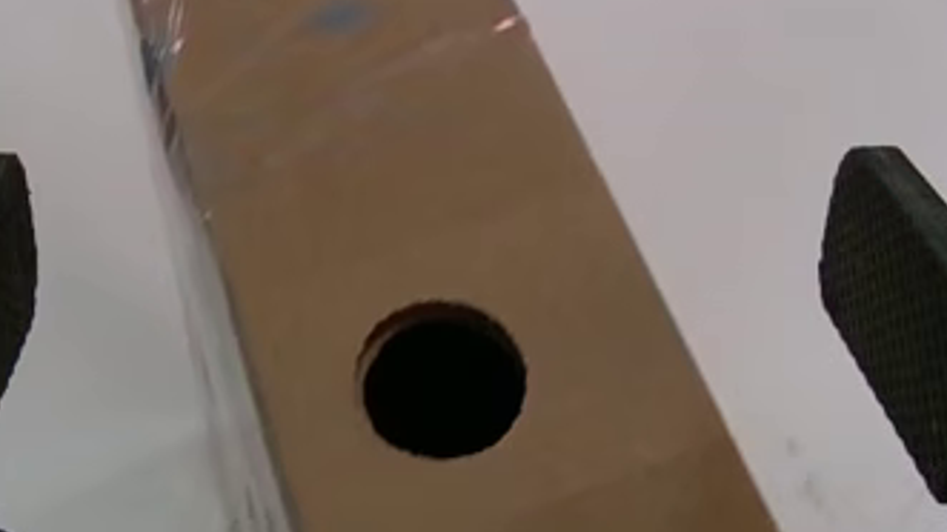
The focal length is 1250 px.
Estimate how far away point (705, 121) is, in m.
0.435
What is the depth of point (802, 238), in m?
0.411
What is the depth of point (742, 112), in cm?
43.6
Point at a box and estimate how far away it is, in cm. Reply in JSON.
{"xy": [399, 87], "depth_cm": 16.6}
